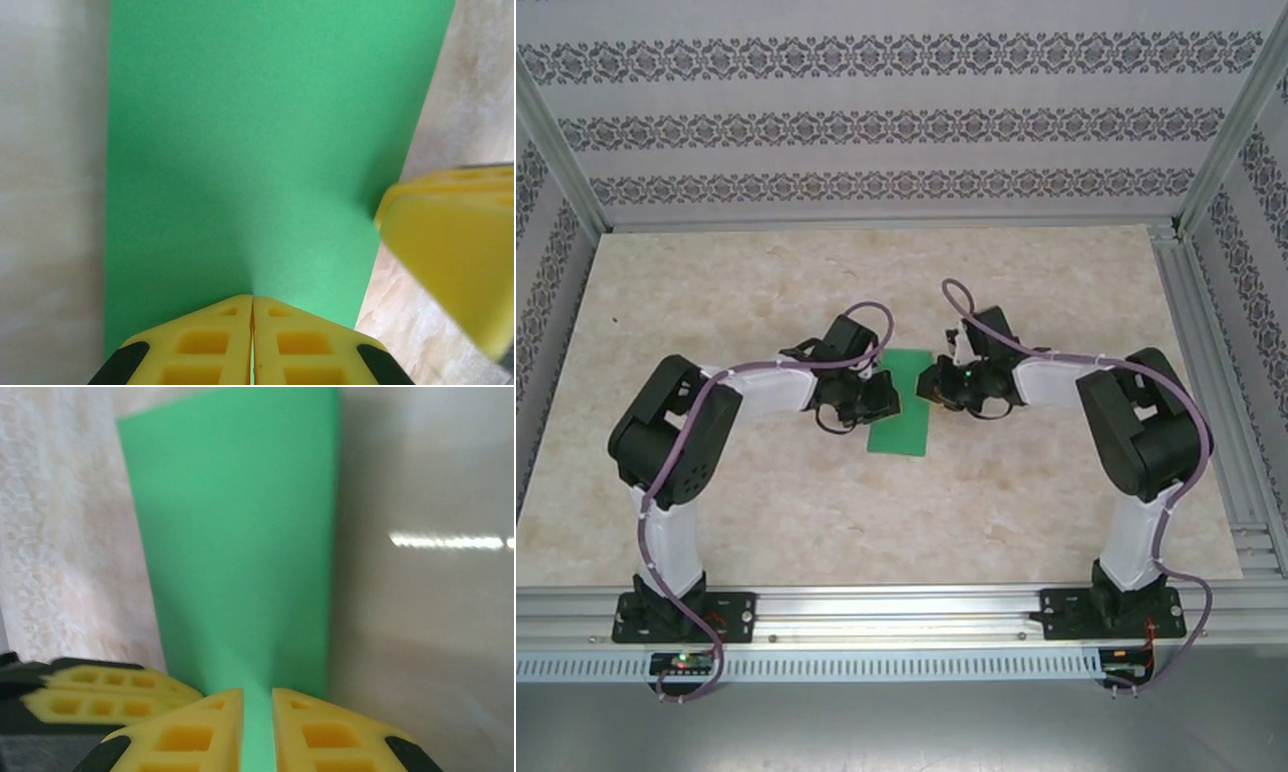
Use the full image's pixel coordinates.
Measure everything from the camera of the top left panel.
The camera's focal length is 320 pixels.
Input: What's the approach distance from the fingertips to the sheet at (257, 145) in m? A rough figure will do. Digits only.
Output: 0.01
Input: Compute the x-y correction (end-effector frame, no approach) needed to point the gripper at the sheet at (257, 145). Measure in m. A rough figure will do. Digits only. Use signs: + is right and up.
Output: +0.00, +0.05
